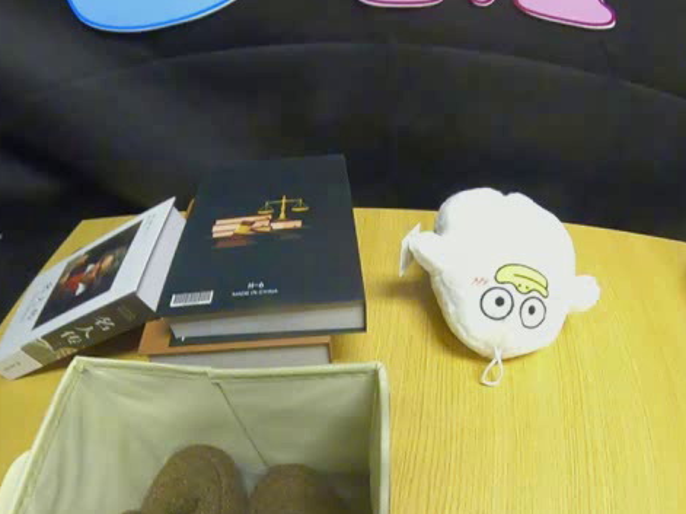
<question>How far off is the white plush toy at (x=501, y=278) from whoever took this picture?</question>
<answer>Around 40.7 cm.</answer>
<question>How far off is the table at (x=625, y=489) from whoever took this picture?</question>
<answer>Around 30.7 cm.</answer>
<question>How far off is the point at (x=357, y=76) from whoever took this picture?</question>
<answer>Around 62.9 cm.</answer>
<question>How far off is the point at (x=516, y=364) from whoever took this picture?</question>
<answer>Around 43.0 cm.</answer>
